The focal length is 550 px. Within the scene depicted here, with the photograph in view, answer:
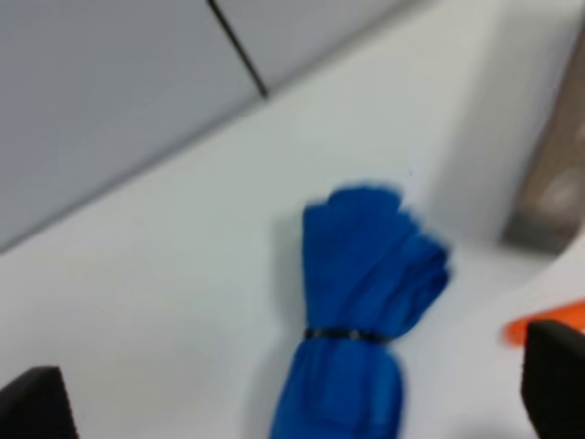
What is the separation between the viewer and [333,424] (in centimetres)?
27.3

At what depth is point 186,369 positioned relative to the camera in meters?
0.361

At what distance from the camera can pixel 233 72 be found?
1.209 feet

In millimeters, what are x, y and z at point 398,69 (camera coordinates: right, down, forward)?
(70, -97, 368)

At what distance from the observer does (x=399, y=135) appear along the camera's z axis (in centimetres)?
35.7

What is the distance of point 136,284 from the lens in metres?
0.388

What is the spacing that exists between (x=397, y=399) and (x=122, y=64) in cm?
24.0

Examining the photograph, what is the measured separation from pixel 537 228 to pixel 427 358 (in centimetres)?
9.7

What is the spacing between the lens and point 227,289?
1.203 feet

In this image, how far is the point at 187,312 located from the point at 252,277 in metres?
0.050

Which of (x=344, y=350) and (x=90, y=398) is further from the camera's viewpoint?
(x=90, y=398)

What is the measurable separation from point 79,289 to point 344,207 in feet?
0.690

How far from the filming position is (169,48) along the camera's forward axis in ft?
1.074

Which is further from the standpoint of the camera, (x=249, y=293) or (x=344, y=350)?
(x=249, y=293)

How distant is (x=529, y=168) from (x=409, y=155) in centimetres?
7.0

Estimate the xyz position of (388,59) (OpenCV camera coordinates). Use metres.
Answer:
(0.064, -0.104, 0.372)

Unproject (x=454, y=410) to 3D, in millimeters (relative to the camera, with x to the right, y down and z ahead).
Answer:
(89, 107, 309)

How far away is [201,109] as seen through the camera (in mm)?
385

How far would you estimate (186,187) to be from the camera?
0.397 m

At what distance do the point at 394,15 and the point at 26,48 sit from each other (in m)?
0.230
